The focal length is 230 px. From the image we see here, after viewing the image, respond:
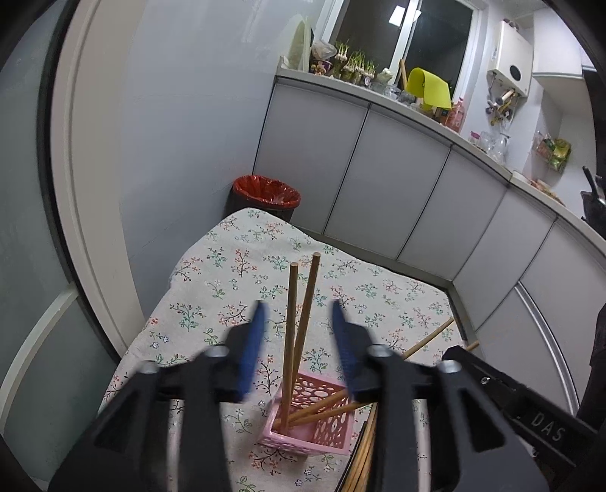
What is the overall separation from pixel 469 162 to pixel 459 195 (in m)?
0.17

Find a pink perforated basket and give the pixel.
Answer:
(314, 424)

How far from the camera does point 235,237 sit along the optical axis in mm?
449

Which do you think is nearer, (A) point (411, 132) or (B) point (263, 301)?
(B) point (263, 301)

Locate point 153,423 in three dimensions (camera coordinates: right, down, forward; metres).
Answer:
(-0.045, 0.054, 0.046)

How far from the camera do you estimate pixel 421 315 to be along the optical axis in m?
0.46

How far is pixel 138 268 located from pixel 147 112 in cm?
32.2

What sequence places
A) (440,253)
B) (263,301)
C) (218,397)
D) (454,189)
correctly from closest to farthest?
(218,397)
(263,301)
(454,189)
(440,253)

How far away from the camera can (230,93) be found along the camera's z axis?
1.705 feet

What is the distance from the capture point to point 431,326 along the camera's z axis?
0.43m

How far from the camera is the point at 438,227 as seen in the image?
0.97 meters

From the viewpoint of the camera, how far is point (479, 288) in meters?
0.86

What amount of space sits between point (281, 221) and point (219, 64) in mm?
429

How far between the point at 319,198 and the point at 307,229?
0.550 ft

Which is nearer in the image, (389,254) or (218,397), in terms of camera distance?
(218,397)

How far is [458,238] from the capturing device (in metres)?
0.97

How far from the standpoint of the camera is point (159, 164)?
15.33 inches

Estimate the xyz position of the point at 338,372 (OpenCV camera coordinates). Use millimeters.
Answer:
(59, 182, 308)
